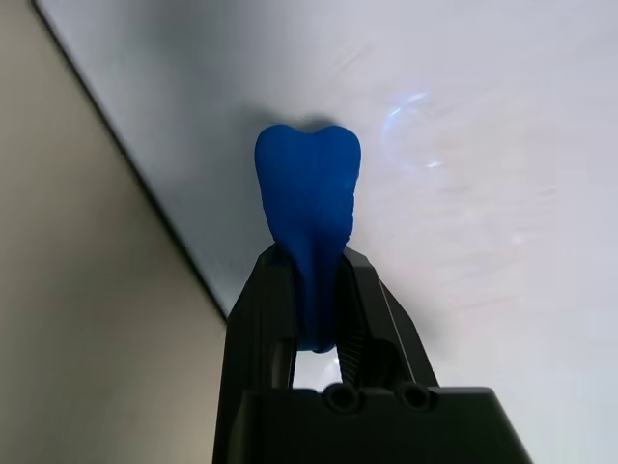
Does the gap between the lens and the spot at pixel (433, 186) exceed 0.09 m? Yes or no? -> Yes.
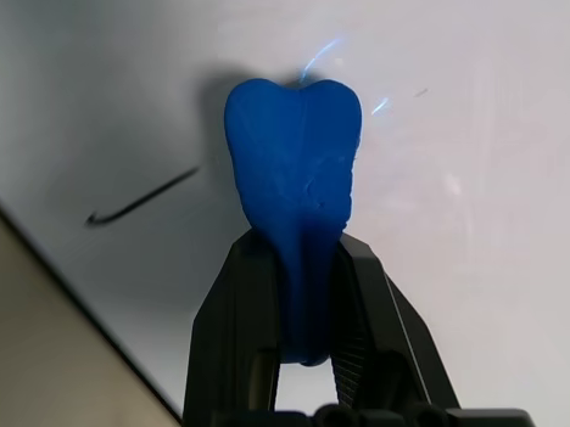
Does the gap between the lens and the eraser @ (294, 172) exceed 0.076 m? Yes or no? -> Yes.
